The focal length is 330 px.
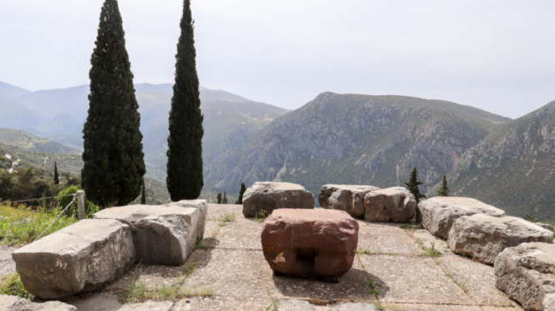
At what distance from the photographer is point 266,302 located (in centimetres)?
464

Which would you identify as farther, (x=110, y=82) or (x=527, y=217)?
(x=527, y=217)

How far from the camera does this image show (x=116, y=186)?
12.3 meters

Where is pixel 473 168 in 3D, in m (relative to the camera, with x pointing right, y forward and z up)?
(45.03, 73.52, -2.95)

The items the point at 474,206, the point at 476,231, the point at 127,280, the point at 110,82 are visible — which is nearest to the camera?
the point at 127,280

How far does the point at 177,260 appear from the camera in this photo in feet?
19.8

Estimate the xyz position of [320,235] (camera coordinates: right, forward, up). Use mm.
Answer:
(707, 5271, -1291)

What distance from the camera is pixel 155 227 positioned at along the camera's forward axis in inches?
239

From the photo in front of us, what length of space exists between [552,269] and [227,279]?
189 inches

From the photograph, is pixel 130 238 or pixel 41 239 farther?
pixel 130 238

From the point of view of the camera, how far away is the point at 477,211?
7455 mm

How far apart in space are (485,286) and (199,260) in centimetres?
506

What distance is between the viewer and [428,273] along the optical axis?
229 inches

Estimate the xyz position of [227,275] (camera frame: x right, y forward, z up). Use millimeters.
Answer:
(-838, 5643, -2036)

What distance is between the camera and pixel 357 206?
10.2 metres

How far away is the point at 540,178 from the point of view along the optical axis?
56852mm

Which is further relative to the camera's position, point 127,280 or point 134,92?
point 134,92

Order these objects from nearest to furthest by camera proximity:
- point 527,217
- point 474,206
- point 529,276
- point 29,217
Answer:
point 529,276 → point 474,206 → point 29,217 → point 527,217

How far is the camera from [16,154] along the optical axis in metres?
81.8

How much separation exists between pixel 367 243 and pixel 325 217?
240 centimetres

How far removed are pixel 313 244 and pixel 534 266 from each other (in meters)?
3.23

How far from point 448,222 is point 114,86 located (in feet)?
39.0

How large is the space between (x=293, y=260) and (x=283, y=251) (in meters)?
0.20
